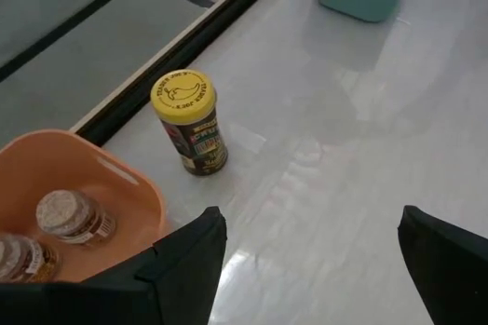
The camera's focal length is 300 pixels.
If the robot kept only the left half of the image, would the part of the orange bin located at <48, 161> still be visible? -> Yes.
If you stood opposite the camera facing the lens, which side is the orange bin located at <48, 161> on, right or left? -> Right.
